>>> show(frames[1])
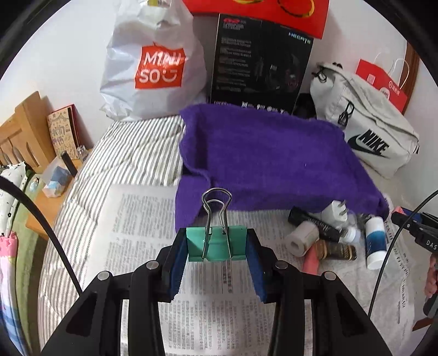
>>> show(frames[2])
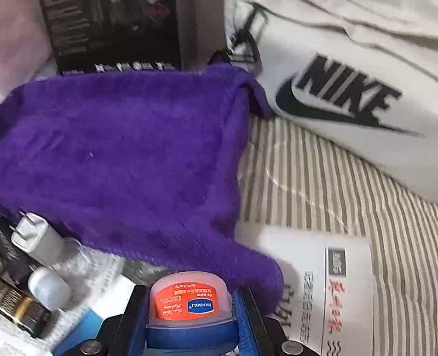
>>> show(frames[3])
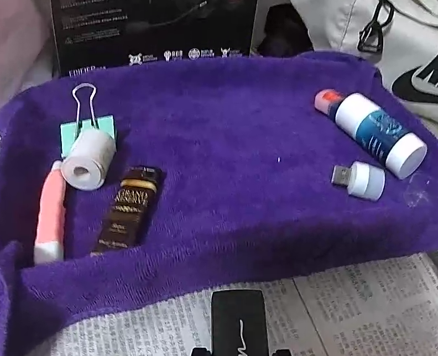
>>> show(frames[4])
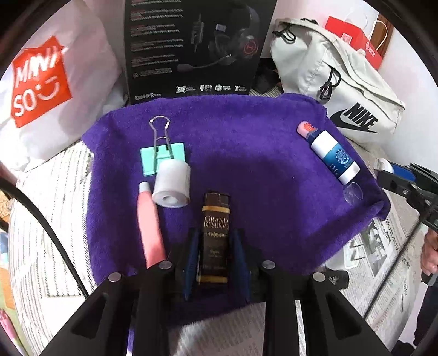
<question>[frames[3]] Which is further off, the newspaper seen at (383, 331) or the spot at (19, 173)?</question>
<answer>spot at (19, 173)</answer>
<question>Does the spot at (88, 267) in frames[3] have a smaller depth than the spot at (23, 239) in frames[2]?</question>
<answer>Yep.</answer>
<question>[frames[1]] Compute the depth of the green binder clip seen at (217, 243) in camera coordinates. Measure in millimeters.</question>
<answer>108</answer>
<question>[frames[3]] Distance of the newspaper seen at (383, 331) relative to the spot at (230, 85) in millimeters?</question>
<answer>242</answer>
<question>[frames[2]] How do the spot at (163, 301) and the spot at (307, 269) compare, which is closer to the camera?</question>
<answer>spot at (163, 301)</answer>
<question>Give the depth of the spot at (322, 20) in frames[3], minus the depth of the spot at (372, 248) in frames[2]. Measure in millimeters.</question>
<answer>157</answer>
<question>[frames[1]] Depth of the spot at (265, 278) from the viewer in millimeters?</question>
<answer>68</answer>
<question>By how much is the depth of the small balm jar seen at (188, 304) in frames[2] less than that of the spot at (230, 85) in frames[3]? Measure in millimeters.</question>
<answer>217</answer>
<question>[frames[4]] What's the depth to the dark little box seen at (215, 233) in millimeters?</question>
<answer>124</answer>
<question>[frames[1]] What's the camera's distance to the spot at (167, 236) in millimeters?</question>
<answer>170</answer>
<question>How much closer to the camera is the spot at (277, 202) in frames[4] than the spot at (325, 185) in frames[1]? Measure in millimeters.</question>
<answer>76</answer>
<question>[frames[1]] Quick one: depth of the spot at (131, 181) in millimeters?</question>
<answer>215</answer>
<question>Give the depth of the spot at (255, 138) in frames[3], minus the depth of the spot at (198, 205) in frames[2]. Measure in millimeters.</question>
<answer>54</answer>
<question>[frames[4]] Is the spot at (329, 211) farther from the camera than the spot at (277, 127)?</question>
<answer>Nope.</answer>
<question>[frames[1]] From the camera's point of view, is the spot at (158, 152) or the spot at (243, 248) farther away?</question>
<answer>spot at (158, 152)</answer>
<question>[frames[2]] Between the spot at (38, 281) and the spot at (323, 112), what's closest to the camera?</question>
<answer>spot at (38, 281)</answer>
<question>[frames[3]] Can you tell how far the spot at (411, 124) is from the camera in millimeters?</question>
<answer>266</answer>
